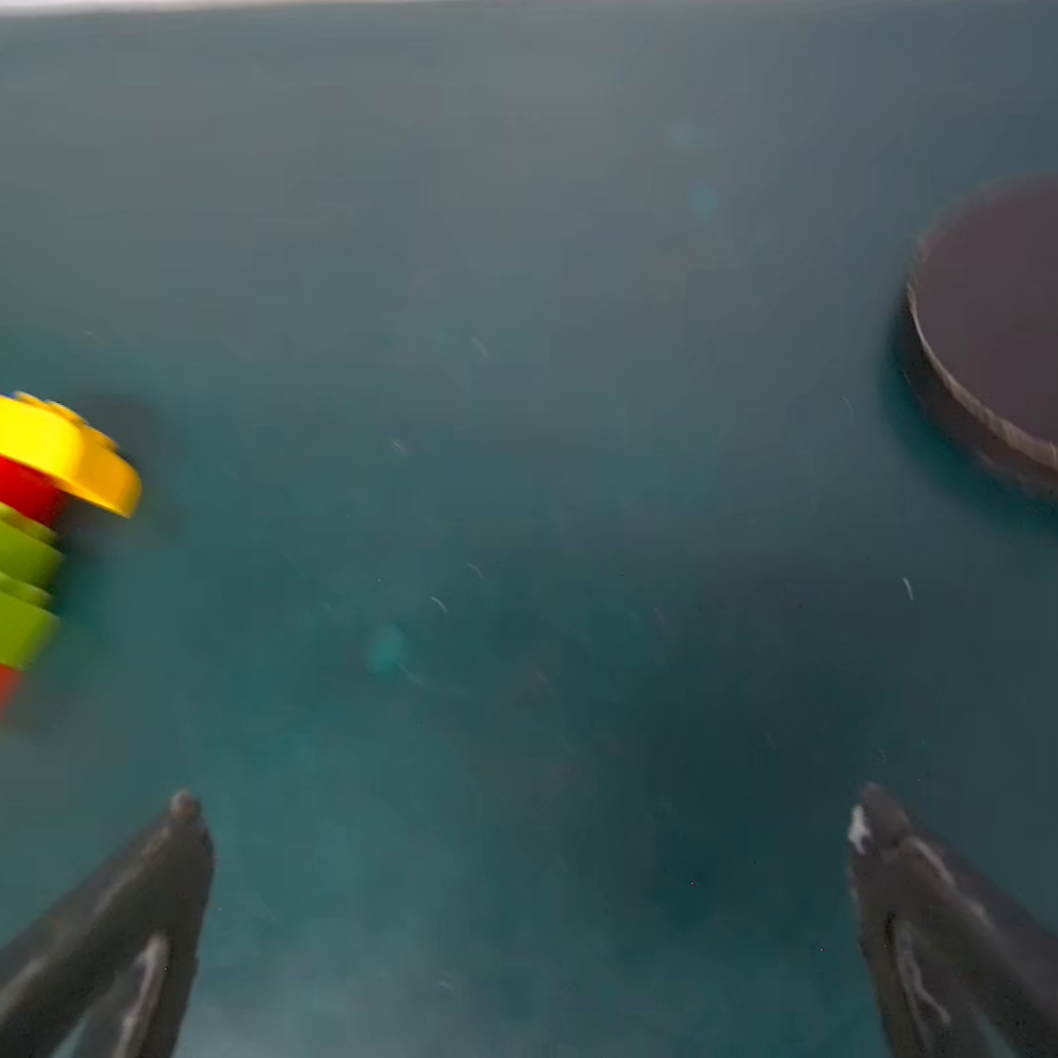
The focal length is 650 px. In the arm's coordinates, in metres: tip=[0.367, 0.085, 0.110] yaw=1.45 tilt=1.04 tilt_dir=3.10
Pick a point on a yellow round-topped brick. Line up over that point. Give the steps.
Yellow round-topped brick: at (20, 427)
Going straight down, the gripper lands at: (561, 877)
Error right in the picture ≈ -0.189 m
Error up in the picture ≈ 0.128 m
Picture right, in the arm's axes = (cos(yaw), sin(yaw)) = (cos(1.45), sin(1.45)) = (0.121, 0.993)
Picture up, in the arm's axes = (-sin(yaw), cos(yaw)) = (-0.993, 0.121)
Move = error right × picture right + error up × picture up = -0.189 × (0.121, 0.993) + 0.128 × (-0.993, 0.121) = (-0.150, -0.172) m
Target = tip + move = (0.367, 0.085) + (-0.150, -0.172) = (0.217, -0.087) m
Distance to move = √((-0.150)² + (-0.172)²) = 0.228 m
Lined up before the move (within 0.02 m)? 0.228 ≥ 0.02, so no
